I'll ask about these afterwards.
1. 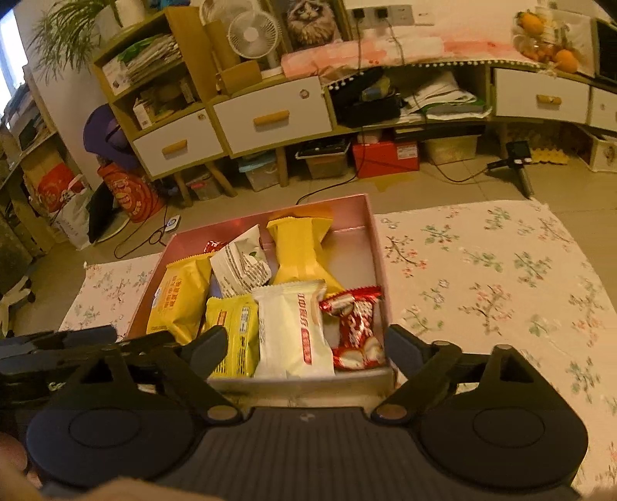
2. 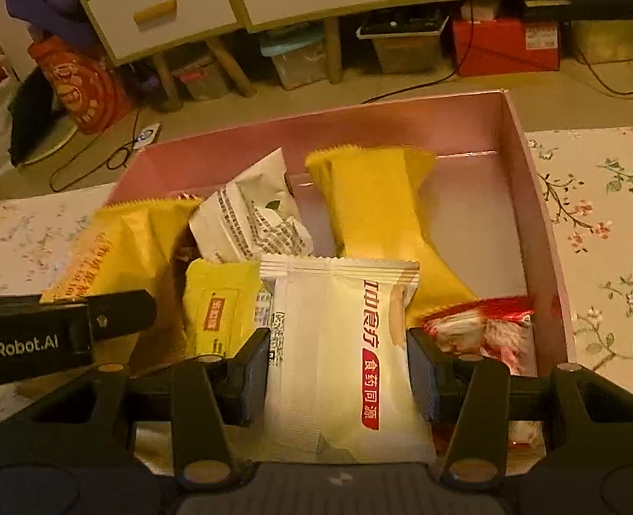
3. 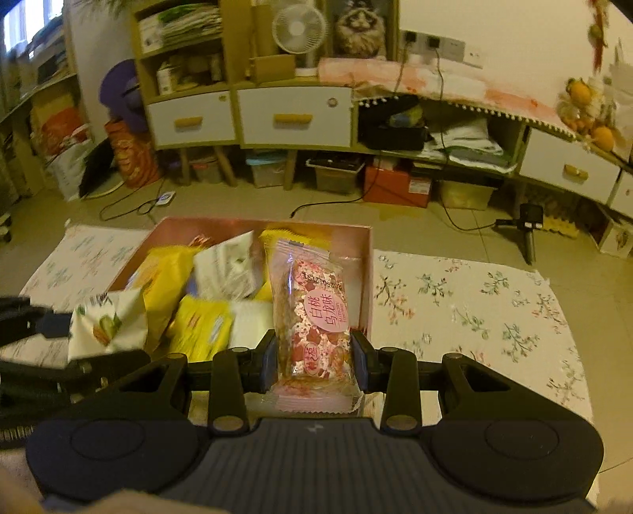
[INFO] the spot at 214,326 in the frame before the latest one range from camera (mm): 186
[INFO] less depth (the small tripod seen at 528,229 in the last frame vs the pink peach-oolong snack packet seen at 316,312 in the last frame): pink peach-oolong snack packet
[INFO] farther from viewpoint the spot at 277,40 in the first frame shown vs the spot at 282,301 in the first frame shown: spot at 277,40 in the first frame shown
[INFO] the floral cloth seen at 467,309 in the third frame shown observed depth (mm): 276
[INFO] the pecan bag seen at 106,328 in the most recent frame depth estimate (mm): 134
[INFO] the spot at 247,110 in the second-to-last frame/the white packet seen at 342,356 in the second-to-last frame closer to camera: white packet seen at 342,356 in the second-to-last frame
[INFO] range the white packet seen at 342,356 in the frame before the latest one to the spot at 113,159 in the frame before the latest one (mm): 1154
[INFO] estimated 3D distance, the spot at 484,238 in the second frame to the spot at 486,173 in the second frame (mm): 49
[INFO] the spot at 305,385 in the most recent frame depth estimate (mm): 118
